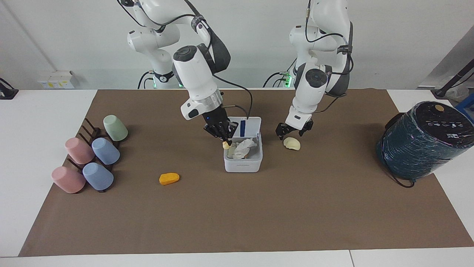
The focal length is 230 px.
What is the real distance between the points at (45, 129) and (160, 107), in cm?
52.3
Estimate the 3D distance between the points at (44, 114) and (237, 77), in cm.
135.9
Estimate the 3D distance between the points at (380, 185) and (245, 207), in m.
0.566
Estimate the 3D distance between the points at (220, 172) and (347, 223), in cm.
51.9
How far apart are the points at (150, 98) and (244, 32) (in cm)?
87.7
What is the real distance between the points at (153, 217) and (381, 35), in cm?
196.9
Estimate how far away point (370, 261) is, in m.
0.776
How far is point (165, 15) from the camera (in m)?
0.705
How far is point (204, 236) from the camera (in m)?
0.808
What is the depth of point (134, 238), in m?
0.799
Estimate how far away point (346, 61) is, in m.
0.773
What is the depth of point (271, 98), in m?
1.214
